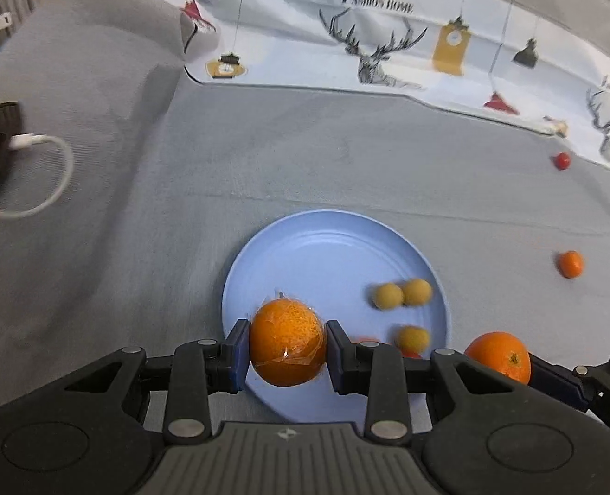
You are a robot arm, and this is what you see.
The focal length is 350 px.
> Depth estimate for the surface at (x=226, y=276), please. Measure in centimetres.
29
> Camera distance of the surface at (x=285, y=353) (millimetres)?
124
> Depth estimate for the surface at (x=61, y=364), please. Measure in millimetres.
180
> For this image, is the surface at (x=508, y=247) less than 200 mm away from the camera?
No
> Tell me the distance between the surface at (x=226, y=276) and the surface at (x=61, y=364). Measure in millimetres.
155
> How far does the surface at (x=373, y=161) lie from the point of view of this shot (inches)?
16
